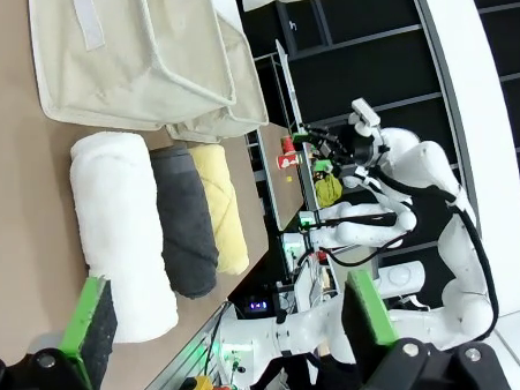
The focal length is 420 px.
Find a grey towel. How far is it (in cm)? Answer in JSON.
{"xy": [189, 250], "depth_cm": 53.7}
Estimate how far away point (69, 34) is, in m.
0.384
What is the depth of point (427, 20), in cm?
352.5
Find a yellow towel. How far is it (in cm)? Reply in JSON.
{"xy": [209, 158], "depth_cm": 70.1}
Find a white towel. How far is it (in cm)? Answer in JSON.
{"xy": [112, 178], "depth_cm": 38.7}
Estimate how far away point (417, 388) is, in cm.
9.3
